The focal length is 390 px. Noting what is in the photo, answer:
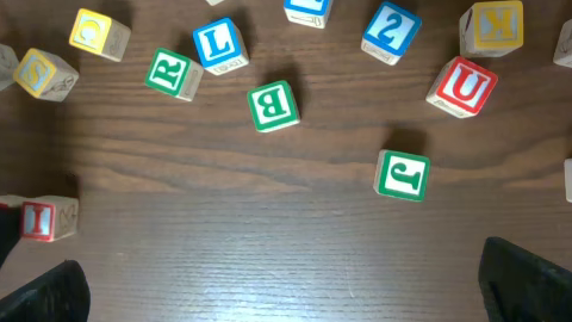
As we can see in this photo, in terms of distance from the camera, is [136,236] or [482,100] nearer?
[482,100]

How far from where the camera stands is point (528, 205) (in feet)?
0.929

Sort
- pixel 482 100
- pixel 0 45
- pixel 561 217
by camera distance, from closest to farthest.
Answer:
pixel 482 100 < pixel 561 217 < pixel 0 45

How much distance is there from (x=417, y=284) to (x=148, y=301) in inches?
8.44

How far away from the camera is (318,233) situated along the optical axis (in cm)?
30.2

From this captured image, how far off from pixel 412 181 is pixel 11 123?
33.9cm

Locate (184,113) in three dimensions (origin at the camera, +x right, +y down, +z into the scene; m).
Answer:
(-0.083, -0.039, 0.311)

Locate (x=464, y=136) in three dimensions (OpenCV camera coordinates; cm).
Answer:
(13.0, -1.8, 28.7)

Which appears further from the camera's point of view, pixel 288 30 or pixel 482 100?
pixel 288 30

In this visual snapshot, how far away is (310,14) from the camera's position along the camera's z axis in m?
0.266

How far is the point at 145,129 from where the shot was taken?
31.5cm

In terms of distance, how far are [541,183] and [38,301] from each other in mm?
309

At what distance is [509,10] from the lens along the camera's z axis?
250 millimetres

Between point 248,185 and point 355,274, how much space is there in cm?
10.6

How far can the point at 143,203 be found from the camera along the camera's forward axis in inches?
12.52

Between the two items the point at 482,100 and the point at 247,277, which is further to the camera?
the point at 247,277

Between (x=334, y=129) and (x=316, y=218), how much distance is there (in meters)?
0.070

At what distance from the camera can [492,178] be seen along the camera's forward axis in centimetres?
28.5

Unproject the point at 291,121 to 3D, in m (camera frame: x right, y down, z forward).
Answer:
(0.004, -0.028, 0.271)

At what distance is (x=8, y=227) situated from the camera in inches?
11.24

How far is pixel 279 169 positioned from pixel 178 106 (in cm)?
9.8

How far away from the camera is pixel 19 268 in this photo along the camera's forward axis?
334mm

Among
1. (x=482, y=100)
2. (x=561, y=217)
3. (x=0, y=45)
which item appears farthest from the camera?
(x=0, y=45)
